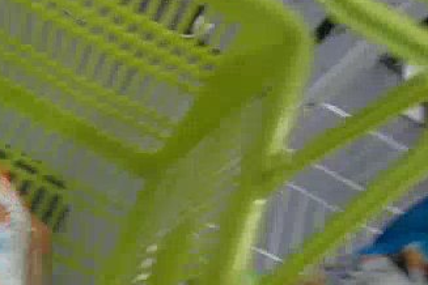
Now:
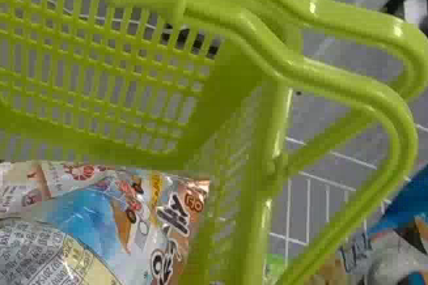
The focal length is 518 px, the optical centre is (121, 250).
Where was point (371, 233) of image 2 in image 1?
[360, 255]
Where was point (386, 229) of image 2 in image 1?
[376, 254]
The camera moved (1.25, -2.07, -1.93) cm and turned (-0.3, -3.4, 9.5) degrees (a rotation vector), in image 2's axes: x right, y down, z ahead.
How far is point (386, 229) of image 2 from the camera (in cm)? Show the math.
Match in image 1: (376, 254)
Lens distortion: small
Corrected for the turn = (376, 254) rotated by (0.3, 3.4, -9.5) degrees = (412, 205)
Parallax in x = 412 - 386 = 26 px
Pixels from centre = 412 - 121 = 291 px
Depth = (focal length * move right - pixels from centre * move ahead) / parallax = (518 * 1.25 - 291 * (-1.93)) / 26 = (647.5 - (-561.63)) / 26 = 1209.13 / 26 = 46.5 cm
